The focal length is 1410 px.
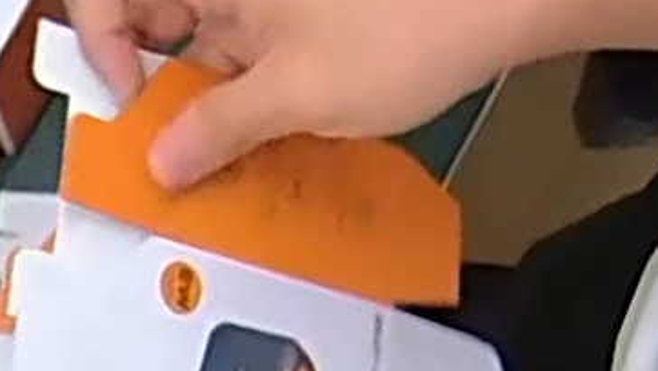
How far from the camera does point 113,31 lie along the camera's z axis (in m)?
0.44

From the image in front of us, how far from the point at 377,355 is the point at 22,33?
0.25m

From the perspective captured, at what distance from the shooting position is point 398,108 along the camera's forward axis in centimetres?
43.4

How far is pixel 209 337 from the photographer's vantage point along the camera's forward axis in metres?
0.45

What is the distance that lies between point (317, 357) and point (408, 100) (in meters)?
0.10

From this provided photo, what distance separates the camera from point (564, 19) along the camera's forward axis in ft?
1.43

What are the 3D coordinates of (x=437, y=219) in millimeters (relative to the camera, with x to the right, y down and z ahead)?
(40, 13, 529)

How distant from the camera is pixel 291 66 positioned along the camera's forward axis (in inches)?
16.65

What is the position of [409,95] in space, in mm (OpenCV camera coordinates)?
(24, -27, 434)

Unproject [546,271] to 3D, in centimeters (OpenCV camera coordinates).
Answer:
(13.0, 5.2, 85.9)

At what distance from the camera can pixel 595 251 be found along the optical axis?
0.85 metres

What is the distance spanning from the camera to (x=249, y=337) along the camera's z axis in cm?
45.7

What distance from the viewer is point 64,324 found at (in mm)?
414

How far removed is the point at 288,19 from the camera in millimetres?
420
